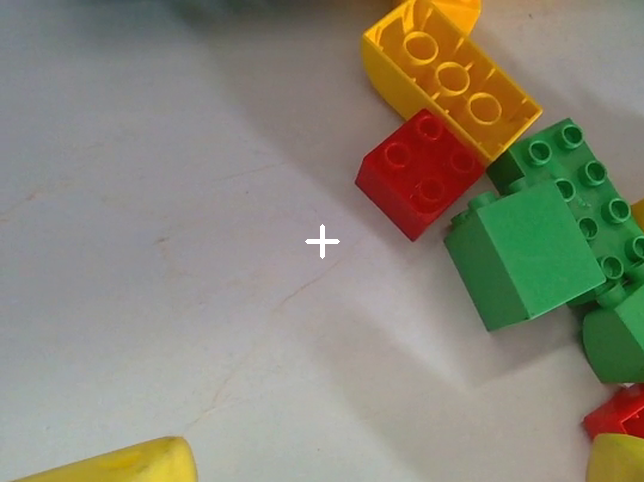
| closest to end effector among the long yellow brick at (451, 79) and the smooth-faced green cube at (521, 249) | smooth-faced green cube |
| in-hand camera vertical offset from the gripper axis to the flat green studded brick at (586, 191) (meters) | up by 0.029 |
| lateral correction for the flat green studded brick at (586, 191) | right |
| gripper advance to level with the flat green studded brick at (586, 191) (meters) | 0.101 |
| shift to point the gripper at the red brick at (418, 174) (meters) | right by 0.010, up by 0.037 |
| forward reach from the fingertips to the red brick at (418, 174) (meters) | 0.090 |
